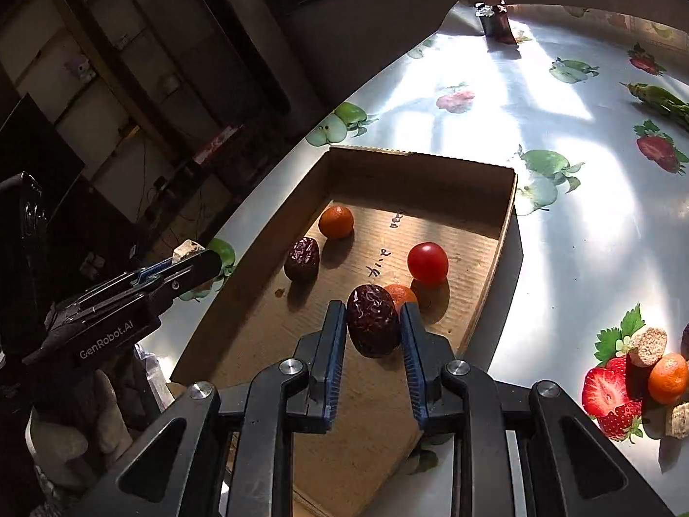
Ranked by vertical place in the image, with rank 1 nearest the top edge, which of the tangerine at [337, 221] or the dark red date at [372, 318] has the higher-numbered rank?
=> the dark red date
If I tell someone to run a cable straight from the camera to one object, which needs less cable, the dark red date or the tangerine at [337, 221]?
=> the dark red date
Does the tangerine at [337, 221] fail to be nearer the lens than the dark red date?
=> yes
